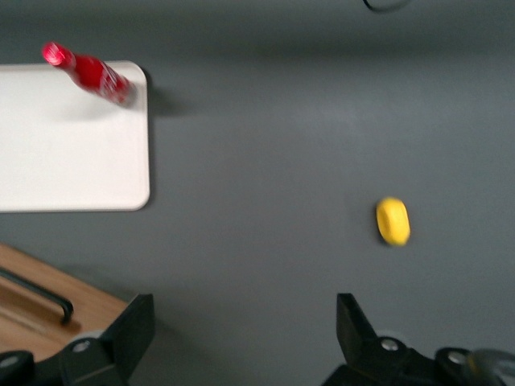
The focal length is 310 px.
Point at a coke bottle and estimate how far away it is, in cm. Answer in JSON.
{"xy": [91, 72], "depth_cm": 44.7}
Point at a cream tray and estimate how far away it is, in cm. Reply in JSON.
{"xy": [65, 153], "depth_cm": 57.4}
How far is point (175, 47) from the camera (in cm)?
56.7
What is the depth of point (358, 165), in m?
0.58
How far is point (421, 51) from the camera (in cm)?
56.8
